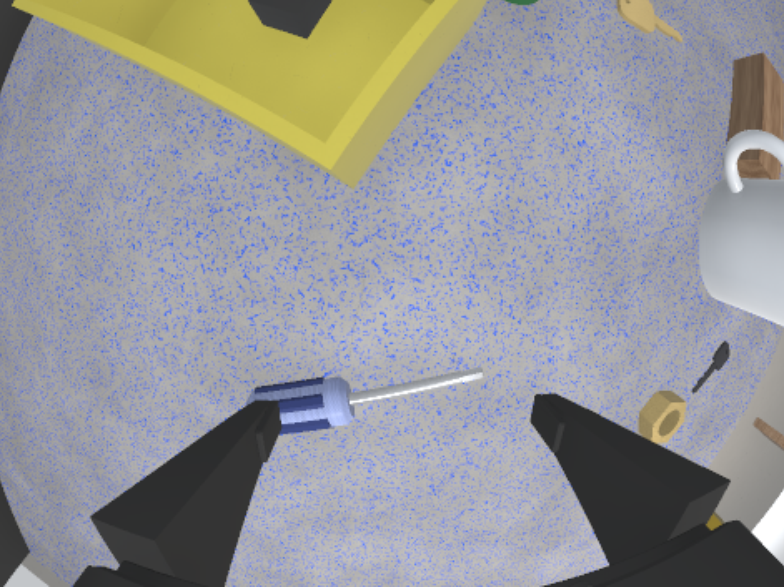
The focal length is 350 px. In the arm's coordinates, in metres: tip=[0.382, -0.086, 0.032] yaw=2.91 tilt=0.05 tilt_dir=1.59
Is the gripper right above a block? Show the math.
Block: at (734, 118)
Spot straight below the gripper: (396, 337)
Offset right in the image ≈ 0.232 m
Offset up in the image ≈ 0.141 m
Image right, in the arm's axes = (cos(yaw), sin(yaw)) = (cos(2.91), sin(2.91)) = (-0.973, 0.230)
Image up, in the arm's axes = (-sin(yaw), cos(yaw)) = (-0.230, -0.973)
Move = offset right · image right + offset up · image up = 0.232 · (-0.973, 0.230) + 0.141 · (-0.230, -0.973) = (-0.258, -0.084) m
New position = tip + move = (0.382, -0.086) + (-0.258, -0.084) = (0.124, -0.170) m
Length of the move = √((-0.258)² + (-0.084)²) = 0.271 m
Lined up (within 0.02 m)? 0.271 ≥ 0.02, so no
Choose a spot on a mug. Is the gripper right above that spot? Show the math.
Mug: at (751, 240)
Spot straight below the gripper: (396, 337)
Offset right in the image ≈ 0.190 m
Offset up in the image ≈ 0.059 m
Image right, in the arm's axes = (cos(yaw), sin(yaw)) = (cos(2.91), sin(2.91)) = (-0.973, 0.230)
Image up, in the arm's axes = (-sin(yaw), cos(yaw)) = (-0.230, -0.973)
Move = offset right · image right + offset up · image up = 0.190 · (-0.973, 0.230) + 0.059 · (-0.230, -0.973) = (-0.198, -0.014) m
New position = tip + move = (0.382, -0.086) + (-0.198, -0.014) = (0.184, -0.100) m
Length of the move = √((-0.198)² + (-0.014)²) = 0.198 m
Lined up (within 0.02 m)? 0.198 ≥ 0.02, so no
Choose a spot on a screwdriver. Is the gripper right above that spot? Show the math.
Screwdriver: at (335, 401)
Spot straight below the gripper: (396, 337)
Offset right in the image ≈ -0.028 m
Offset up in the image ≈ -0.021 m
Image right, in the arm's axes = (cos(yaw), sin(yaw)) = (cos(2.91), sin(2.91)) = (-0.973, 0.230)
Image up, in the arm's axes = (-sin(yaw), cos(yaw)) = (-0.230, -0.973)
Move = offset right · image right + offset up · image up = -0.028 · (-0.973, 0.230) + (-0.021) · (-0.230, -0.973) = (0.032, 0.014) m
New position = tip + move = (0.382, -0.086) + (0.032, 0.014) = (0.414, -0.072) m
Length of the move = √(0.032² + 0.014²) = 0.035 m
Lined up (within 0.02 m)? 0.035 ≥ 0.02, so no
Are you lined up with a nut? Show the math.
Nut: at (658, 411)
Spot straight below the gripper: (396, 337)
Offset right in the image ≈ 0.171 m
Offset up in the image ≈ -0.055 m
Image right, in the arm's axes = (cos(yaw), sin(yaw)) = (cos(2.91), sin(2.91)) = (-0.973, 0.230)
Image up, in the arm's axes = (-sin(yaw), cos(yaw)) = (-0.230, -0.973)
Move = offset right · image right + offset up · image up = 0.171 · (-0.973, 0.230) + (-0.055) · (-0.230, -0.973) = (-0.154, 0.093) m
New position = tip + move = (0.382, -0.086) + (-0.154, 0.093) = (0.228, 0.007) m
Length of the move = √((-0.154)² + 0.093²) = 0.180 m
Lined up (within 0.02 m)? 0.180 ≥ 0.02, so no
